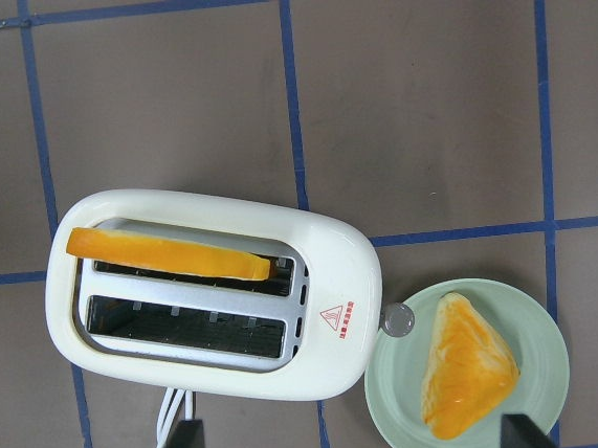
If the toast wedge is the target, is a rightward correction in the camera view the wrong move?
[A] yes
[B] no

[B] no

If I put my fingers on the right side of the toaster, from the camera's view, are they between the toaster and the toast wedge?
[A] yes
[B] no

[A] yes

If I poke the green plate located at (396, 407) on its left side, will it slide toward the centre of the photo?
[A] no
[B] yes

[A] no

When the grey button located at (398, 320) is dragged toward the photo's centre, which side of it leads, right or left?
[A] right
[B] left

[B] left

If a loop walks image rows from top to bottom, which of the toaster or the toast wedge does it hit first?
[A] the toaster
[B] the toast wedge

[A] the toaster

